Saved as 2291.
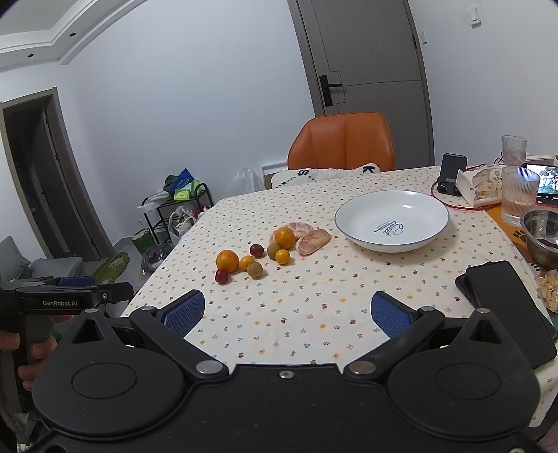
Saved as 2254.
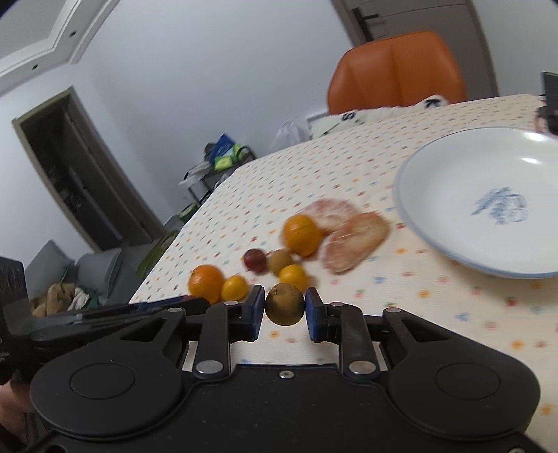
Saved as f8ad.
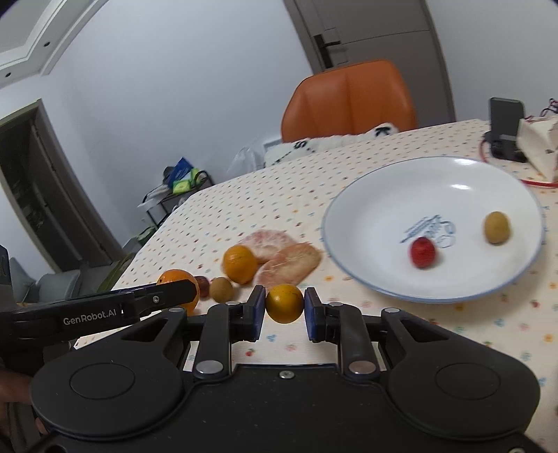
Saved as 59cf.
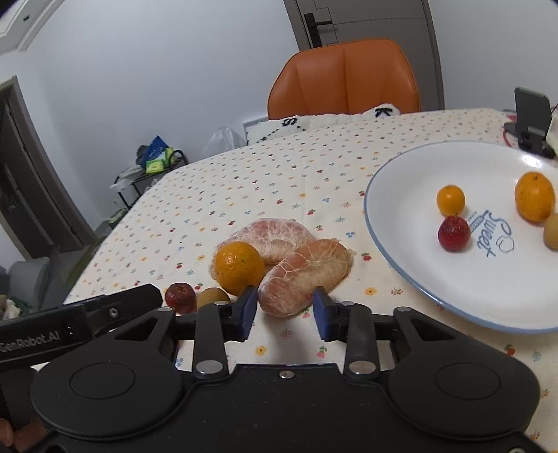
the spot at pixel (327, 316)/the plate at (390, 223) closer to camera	the spot at pixel (327, 316)
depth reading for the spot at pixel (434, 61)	1.2 metres
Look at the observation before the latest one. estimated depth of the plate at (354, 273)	0.2 metres
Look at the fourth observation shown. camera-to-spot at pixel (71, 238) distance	2.1 metres
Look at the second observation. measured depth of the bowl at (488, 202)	0.2 metres
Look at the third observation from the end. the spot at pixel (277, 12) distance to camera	1.2 metres
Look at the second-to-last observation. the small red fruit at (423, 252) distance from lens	0.2 metres
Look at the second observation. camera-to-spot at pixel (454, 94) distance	0.5 metres
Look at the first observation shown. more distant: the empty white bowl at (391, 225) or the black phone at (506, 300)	the empty white bowl
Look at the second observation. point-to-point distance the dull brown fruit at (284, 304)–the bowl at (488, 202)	0.2 metres
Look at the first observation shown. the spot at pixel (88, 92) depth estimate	1.8 metres
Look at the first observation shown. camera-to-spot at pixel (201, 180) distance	2.1 metres
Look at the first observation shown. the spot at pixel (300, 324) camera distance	0.3 metres
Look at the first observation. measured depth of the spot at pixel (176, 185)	2.0 metres
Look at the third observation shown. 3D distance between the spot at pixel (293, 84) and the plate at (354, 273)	1.6 metres
